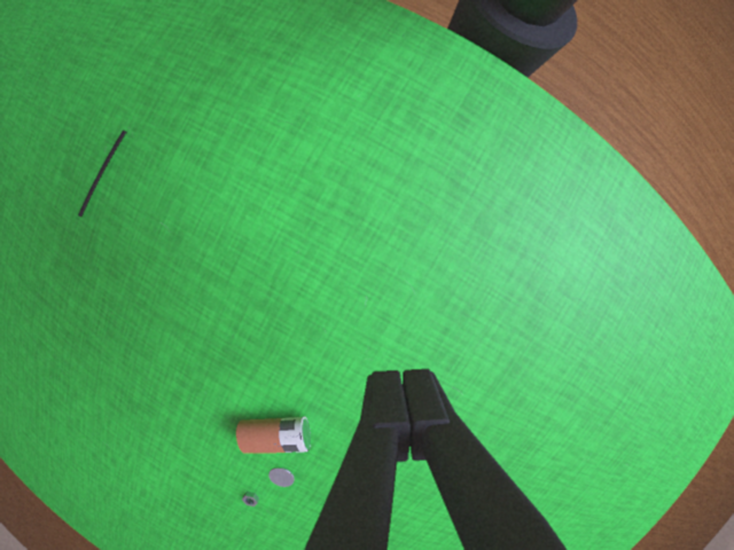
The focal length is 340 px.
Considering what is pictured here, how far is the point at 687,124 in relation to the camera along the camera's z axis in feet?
2.93

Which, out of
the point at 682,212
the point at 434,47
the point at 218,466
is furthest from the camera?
the point at 682,212

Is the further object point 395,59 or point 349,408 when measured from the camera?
point 349,408

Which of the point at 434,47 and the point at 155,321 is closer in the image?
the point at 434,47

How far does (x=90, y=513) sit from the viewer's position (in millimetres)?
270

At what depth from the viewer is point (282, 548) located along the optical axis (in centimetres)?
26.1

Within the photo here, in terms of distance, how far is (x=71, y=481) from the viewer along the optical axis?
26.1 centimetres

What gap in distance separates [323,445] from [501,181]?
0.23 metres

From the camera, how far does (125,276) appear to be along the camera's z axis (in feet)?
0.73

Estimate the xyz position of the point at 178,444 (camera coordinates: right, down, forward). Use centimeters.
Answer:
(-16.6, 14.9, 24.3)

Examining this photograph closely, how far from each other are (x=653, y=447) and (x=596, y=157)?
313mm

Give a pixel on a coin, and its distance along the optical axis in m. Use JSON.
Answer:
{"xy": [281, 477], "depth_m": 0.243}

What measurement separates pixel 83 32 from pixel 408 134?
0.34 metres

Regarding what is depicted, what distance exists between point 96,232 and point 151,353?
11.0cm

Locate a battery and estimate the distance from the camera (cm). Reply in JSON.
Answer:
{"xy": [273, 435], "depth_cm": 21.3}

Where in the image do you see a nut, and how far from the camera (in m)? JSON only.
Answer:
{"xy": [251, 496], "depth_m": 0.243}

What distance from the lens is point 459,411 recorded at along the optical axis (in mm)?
235

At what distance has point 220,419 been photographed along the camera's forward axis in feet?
0.78

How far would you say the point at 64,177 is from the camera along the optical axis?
20.9 centimetres

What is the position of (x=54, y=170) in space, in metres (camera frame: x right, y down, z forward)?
(-0.284, -0.095, 0.208)
